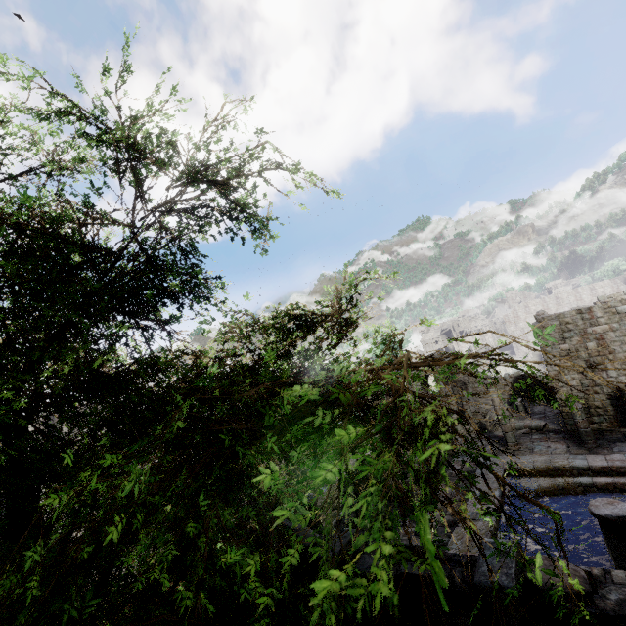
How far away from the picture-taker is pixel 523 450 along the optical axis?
1756cm

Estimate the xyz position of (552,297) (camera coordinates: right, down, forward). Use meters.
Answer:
(44.60, -2.83, 58.38)

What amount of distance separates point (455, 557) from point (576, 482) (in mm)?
13765

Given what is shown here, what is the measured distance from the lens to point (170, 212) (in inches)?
122

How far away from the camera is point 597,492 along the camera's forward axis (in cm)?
1273

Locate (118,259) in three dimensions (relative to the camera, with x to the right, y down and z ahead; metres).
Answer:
(-1.93, -0.53, 3.11)

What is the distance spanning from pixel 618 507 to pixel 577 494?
1041cm

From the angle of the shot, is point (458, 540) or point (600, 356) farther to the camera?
point (600, 356)

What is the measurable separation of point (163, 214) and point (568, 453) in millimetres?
21027

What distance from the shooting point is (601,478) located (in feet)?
44.4

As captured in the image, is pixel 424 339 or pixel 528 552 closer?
pixel 528 552

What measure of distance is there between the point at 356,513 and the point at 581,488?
9642mm

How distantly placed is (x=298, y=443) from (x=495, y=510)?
5.96 ft

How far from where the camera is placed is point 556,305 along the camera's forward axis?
58.1 m

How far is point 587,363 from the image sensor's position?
59.5 ft

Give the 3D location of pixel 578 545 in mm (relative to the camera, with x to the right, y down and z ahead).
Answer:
(8809, 7706, 10383)

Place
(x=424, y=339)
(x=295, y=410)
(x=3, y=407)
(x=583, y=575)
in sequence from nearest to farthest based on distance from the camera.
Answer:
(x=295, y=410), (x=3, y=407), (x=583, y=575), (x=424, y=339)

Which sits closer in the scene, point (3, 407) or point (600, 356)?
point (3, 407)

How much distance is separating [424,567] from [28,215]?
3.26 metres

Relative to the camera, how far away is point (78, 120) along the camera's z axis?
2.34 metres

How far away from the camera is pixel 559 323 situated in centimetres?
1880

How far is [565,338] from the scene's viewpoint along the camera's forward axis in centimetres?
1867

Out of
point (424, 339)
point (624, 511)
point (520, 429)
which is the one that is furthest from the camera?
point (424, 339)
